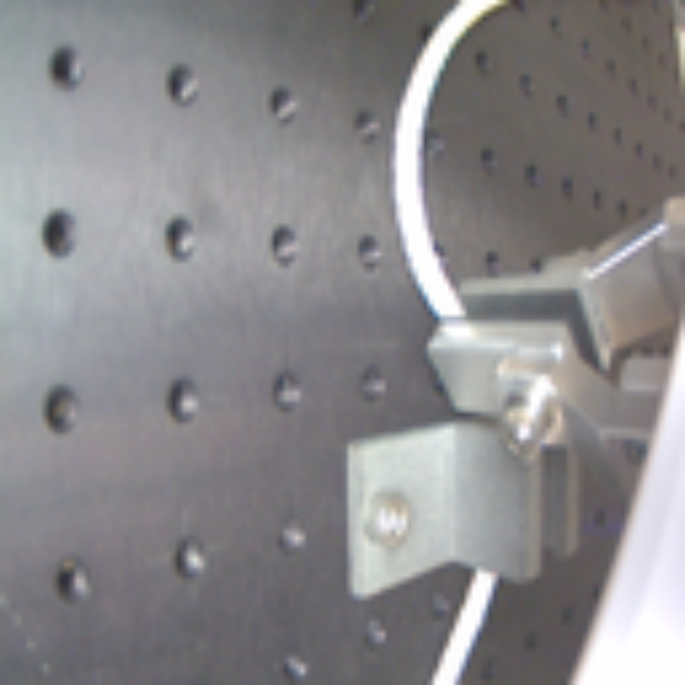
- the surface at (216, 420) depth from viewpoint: 4.5 in
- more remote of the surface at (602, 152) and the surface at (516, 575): the surface at (602, 152)
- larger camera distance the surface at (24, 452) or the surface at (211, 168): the surface at (211, 168)
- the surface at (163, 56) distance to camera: 4.2 in
